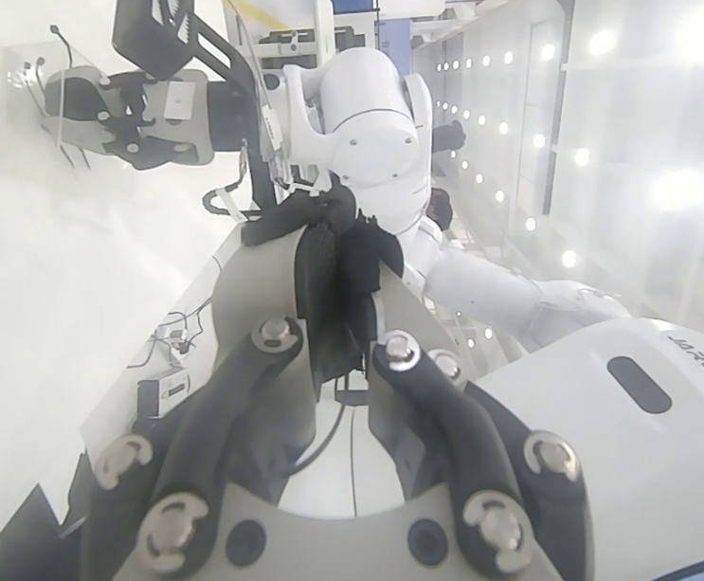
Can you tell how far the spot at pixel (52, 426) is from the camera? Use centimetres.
~33.7 centimetres
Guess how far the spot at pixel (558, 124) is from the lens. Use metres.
~5.639 metres
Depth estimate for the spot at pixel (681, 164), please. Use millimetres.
~4223 millimetres
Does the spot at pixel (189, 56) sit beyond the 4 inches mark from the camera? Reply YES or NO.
YES
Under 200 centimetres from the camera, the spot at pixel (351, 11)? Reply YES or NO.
NO
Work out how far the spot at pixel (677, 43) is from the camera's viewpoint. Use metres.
~4.020 metres
